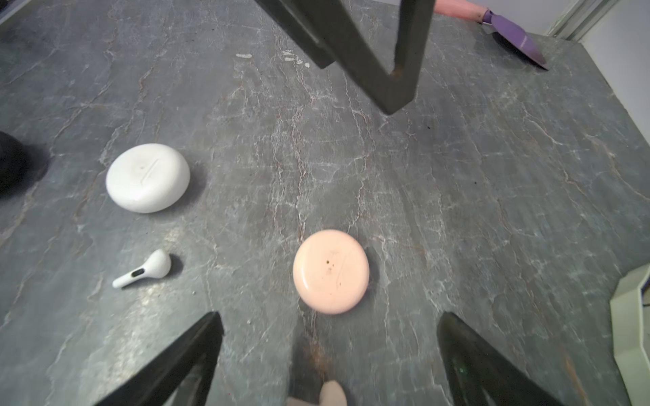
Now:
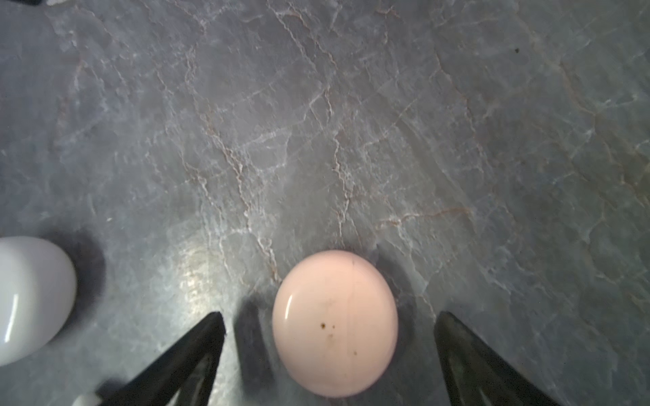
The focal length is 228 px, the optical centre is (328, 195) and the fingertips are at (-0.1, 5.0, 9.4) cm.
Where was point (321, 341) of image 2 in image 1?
[323, 270]
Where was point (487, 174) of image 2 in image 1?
[442, 237]
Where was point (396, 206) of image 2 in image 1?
[384, 231]
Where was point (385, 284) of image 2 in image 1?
[367, 262]
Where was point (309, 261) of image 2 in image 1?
[328, 231]
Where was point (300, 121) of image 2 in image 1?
[346, 165]
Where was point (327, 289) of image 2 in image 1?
[335, 245]
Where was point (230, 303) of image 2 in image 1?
[268, 240]
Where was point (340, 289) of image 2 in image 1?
[342, 248]
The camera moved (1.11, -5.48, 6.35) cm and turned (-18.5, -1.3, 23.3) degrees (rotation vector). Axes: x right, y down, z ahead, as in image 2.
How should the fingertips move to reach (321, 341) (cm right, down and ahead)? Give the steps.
Match in image 1: (323, 270)
Lens distortion: small
With the camera's turn undone = (323, 270) rotated by (18.5, 1.3, -23.3) degrees = (342, 191)
Disparity in y = 191 - 341 = -150 px
Pixels from centre = 191 - 195 = -4 px
Depth = (focal length * move down - pixels from centre * move ahead) / disparity = (228 * (-5.48) - (-4) * 6.35) / (-150) = (-1249.44 - (-25.4)) / (-150) = -1224.04 / (-150) = 8.2 cm
Right of the camera ~ -0.3 cm
Down from the camera ~ 4.9 cm
From the fingertips = (right, down, depth) - fingertips = (-0.3, 4.9, 8.2) - (-0.1, 5.0, 9.4) = (-0.2, -0.1, -1.2) cm
Between the fingers? yes
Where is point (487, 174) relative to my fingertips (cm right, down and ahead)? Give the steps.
Match in image 1: (442, 237)
Lens distortion: small
With the camera's turn undone = (442, 237) rotated by (18.5, 1.3, -23.3) degrees = (444, 113)
Disparity in y = 113 - 174 = -61 px
Pixels from centre = 113 - 195 = -82 px
Depth = (focal length * move down - pixels from centre * move ahead) / disparity = (228 * (-5.48) - (-82) * 6.35) / (-61) = (-1249.44 - (-520.7)) / (-61) = -728.74 / (-61) = 11.9 cm
Right of the camera = (x - centre x) * depth / focal length = (487 - 328) * 11.9 / 228 = 8.3 cm
Down from the camera = (y - centre y) * depth / focal length = (174 - 195) * 11.9 / 228 = -1.1 cm
From the fingertips = (right, down, depth) - fingertips = (8.3, -1.1, 11.9) - (-0.1, 5.0, 9.4) = (8.4, -6.1, 2.5) cm
Between the fingers? no
